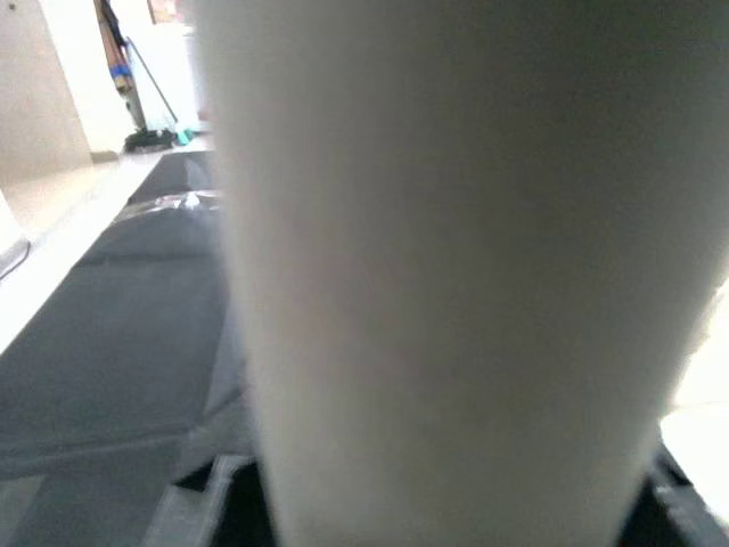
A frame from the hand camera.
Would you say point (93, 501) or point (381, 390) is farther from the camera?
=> Point (93, 501).
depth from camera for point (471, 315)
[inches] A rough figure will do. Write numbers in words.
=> Two inches.
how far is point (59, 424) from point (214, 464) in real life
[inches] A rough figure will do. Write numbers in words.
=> Ten inches.
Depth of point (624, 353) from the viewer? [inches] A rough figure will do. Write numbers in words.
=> Two inches.
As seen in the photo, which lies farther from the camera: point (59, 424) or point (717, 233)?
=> Point (59, 424).
